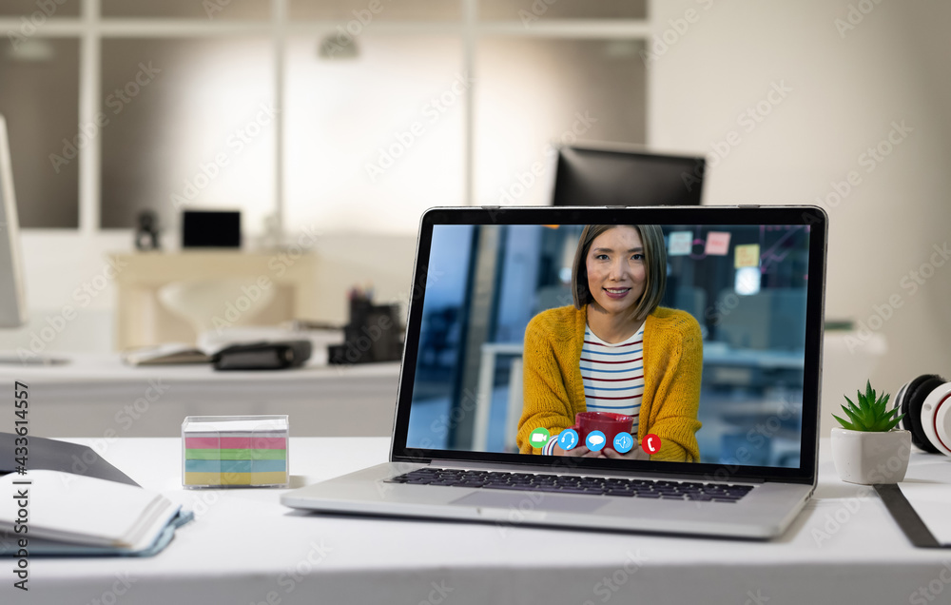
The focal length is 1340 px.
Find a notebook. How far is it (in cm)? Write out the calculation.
Pixel: (605, 370)
Edge pixels: (281, 499), (822, 332)
Span in pixels = sqrt((822 - 281)**2 + (499 - 332)**2) = 566 px
Actual span ~ 47.3 cm
Depth = focal length * actual span / span in pixels = 1340 * 47.3 / 566 = 112.0 cm
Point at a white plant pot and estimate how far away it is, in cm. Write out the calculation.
Pixel: (871, 456)
Edge pixels: (832, 454), (909, 457)
Span in pixels = sqrt((909 - 832)**2 + (457 - 454)**2) = 77 px
Actual span ~ 6.5 cm
Depth = focal length * actual span / span in pixels = 1340 * 6.5 / 77 = 113.1 cm
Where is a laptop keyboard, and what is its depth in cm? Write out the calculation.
Pixel: (575, 484)
Edge pixels: (390, 478), (747, 493)
Span in pixels = sqrt((747 - 390)**2 + (493 - 478)**2) = 357 px
Actual span ~ 27.9 cm
Depth = focal length * actual span / span in pixels = 1340 * 27.9 / 357 = 104.7 cm
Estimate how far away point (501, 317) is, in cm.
116.9
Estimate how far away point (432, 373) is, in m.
1.175
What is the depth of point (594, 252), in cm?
116.2
